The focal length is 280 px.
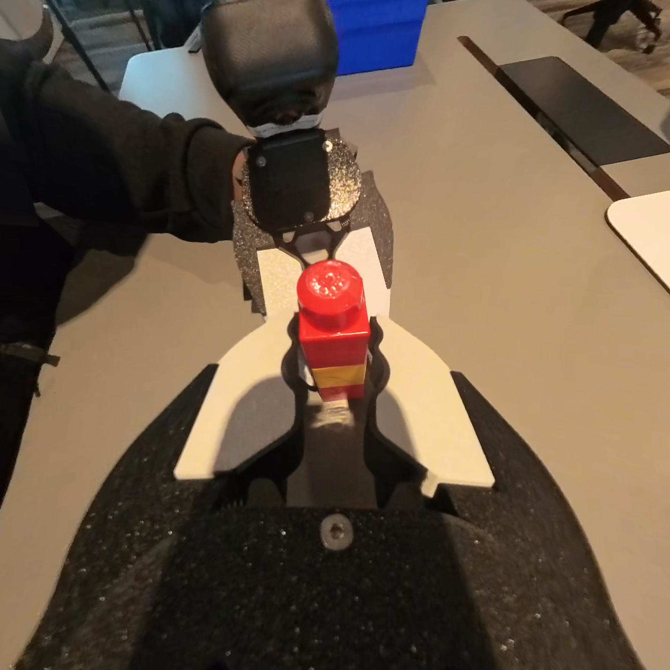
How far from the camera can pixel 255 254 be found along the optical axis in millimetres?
175

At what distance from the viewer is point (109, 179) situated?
0.278 m

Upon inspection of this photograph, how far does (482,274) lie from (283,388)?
25.2cm

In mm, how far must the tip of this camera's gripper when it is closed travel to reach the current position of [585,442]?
205

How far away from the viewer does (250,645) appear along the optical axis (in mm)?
37

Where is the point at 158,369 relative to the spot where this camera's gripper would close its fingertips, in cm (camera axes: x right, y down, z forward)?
(-15.2, 4.0, 9.9)

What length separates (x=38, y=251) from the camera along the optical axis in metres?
0.268

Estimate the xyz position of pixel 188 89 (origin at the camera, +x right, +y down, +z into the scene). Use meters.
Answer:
(-0.239, -0.401, 0.459)

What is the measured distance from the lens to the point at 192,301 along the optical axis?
0.272 metres

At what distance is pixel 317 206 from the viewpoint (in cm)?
16.9

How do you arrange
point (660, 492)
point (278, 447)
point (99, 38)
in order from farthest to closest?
point (99, 38)
point (660, 492)
point (278, 447)

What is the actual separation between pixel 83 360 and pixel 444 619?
1.044ft

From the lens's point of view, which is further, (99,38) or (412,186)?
(99,38)

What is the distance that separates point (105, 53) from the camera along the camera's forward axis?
7.974 ft

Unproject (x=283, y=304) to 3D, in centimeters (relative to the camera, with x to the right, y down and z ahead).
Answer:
(-3.2, -1.9, 17.7)

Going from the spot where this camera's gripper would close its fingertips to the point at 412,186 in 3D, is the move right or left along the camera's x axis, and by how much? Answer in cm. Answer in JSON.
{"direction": "right", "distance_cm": 9.1}

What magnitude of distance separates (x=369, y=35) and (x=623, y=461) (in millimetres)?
581

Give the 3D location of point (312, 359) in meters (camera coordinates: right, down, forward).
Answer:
(-0.011, 0.012, 0.134)

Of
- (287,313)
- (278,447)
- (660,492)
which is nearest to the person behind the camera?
(278,447)

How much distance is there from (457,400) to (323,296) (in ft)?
0.192

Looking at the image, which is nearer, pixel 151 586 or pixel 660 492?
pixel 151 586

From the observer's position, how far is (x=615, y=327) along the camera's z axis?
0.235 metres

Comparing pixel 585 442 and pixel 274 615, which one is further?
pixel 585 442

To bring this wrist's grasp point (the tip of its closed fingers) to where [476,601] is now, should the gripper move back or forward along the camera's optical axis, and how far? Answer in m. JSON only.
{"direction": "back", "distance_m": 0.102}

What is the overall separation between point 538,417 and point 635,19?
12.741ft

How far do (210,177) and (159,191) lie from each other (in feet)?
0.222

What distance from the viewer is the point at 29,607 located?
0.573ft
